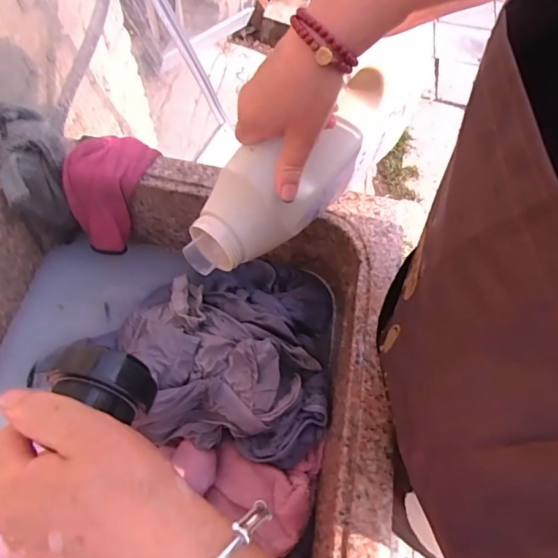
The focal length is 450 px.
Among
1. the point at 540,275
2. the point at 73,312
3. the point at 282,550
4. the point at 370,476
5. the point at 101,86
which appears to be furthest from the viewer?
the point at 101,86

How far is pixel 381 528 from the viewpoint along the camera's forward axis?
39.9 cm

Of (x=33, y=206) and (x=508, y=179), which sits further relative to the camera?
(x=33, y=206)

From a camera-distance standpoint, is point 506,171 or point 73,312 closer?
point 506,171

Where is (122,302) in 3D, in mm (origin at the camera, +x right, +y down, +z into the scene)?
(-230, 35, 654)

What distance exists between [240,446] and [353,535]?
0.172 meters

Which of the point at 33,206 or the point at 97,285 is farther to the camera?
the point at 97,285

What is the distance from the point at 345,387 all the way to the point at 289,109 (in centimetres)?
28.7

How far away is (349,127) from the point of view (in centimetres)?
42.5

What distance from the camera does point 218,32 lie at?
164.0 cm

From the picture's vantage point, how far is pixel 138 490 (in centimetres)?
19.5

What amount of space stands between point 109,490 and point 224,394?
1.073 feet

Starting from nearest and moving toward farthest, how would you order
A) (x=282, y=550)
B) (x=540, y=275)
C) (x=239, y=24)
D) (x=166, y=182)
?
(x=540, y=275), (x=282, y=550), (x=166, y=182), (x=239, y=24)

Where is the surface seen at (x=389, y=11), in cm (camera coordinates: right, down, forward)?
(7.6, -18.3, 30.5)

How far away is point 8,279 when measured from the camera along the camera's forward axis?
0.584 m

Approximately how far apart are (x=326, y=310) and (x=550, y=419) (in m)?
0.491

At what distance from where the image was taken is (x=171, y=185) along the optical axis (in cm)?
55.9

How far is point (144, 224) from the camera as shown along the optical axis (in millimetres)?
632

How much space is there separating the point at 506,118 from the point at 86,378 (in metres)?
0.226

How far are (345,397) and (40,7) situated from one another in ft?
2.286

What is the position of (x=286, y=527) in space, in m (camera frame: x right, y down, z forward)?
(0.008, 0.262, 0.473)

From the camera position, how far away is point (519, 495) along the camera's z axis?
0.521ft

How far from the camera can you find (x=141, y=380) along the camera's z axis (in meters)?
0.252
